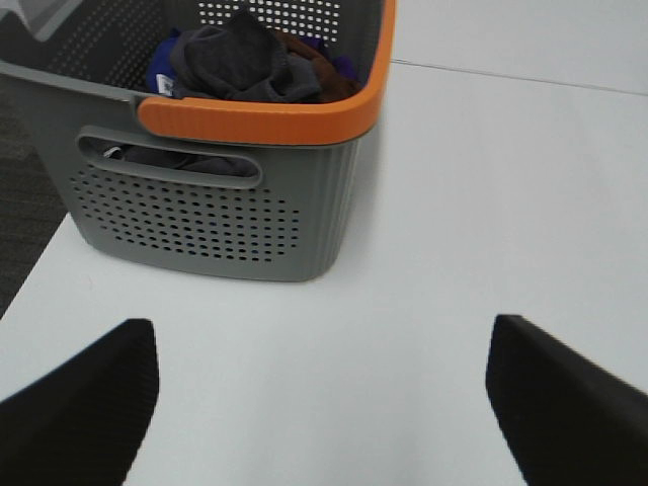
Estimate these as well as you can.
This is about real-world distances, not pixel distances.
The direct distance between point 33,222 and point 75,183 works out to 45.2 inches.
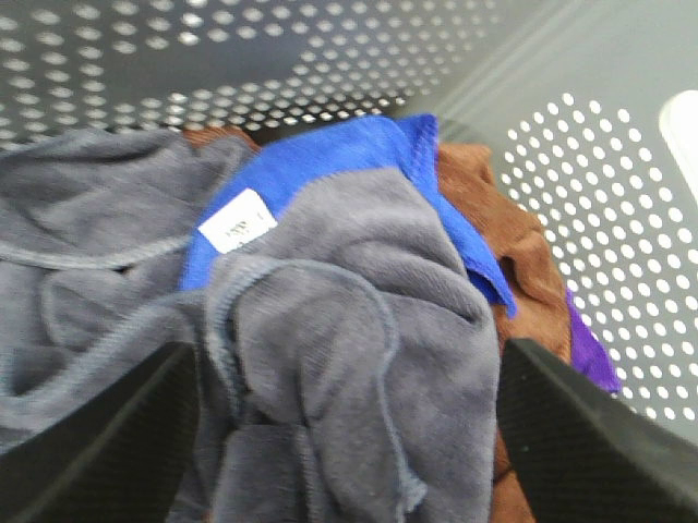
The direct distance between point 412,325 and point 107,394 works out to 5.0 inches.
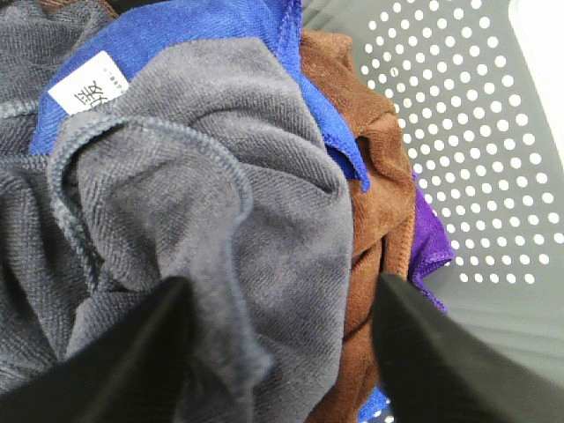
The direct distance between point 103,217 and point 441,226 works out to 8.0 inches.
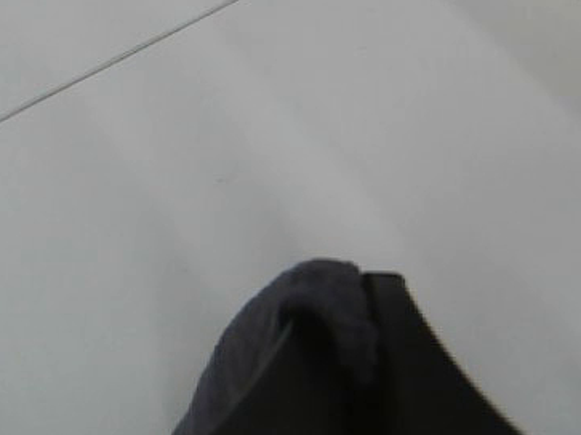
The direct distance between point 157,91 and point 565,85 works out to 11.6 inches.
